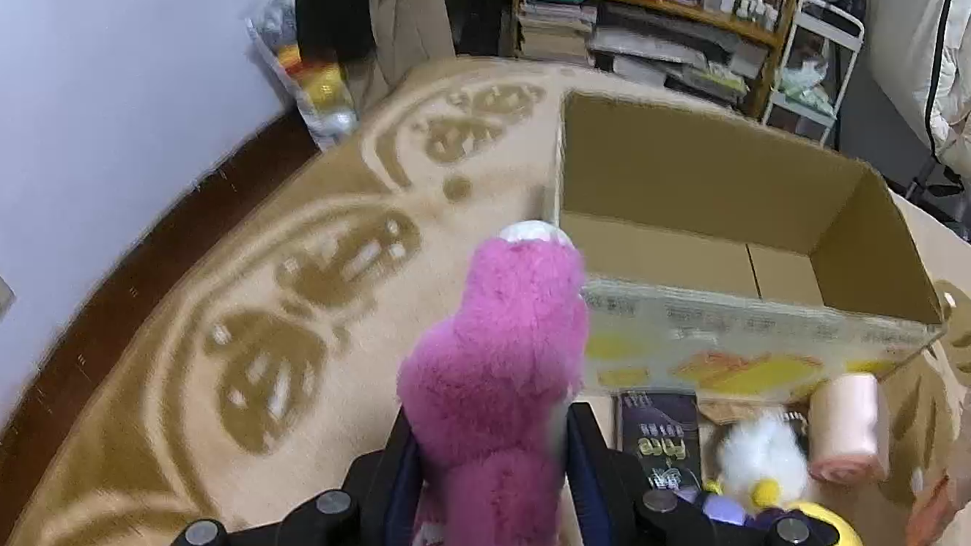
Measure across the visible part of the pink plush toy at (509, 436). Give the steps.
Real size ≈ 3.5 cm
Edges: (409, 426), (565, 443)
Size in the image = √((565 − 409)² + (443 − 426)²) = 157 px
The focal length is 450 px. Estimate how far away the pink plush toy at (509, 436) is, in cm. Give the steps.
Depth = focal length × real size / size in the image = 450 × 3.5 / 157 = 10.0 cm
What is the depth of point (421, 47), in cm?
102.0
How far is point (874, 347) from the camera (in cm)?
18.5
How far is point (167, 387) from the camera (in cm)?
25.5
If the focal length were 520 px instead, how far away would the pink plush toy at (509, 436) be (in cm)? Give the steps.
Depth = focal length × real size / size in the image = 520 × 3.5 / 157 = 11.6 cm
